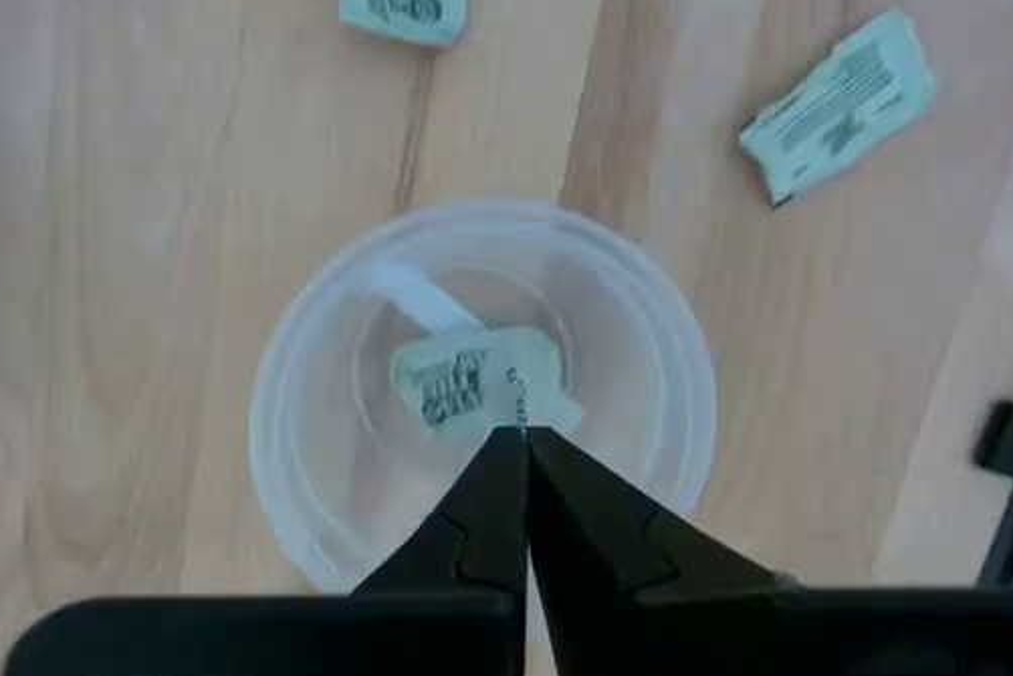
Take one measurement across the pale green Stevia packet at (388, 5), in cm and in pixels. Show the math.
True size ≈ 3.3 cm
Edges: (340, 5), (467, 5)
Apparent size = 467 - 340 = 127 px
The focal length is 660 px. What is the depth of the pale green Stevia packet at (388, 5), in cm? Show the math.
Distance from the camera = focal length × true size / apparent size = 660 × 3.3 / 127 = 17.1 cm
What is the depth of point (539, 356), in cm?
19.2
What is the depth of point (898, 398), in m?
0.21
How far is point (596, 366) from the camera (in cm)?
19.6
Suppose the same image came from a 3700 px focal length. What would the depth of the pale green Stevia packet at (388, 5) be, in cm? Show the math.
Distance from the camera = focal length × true size / apparent size = 3700 × 3.3 / 127 = 96.1 cm
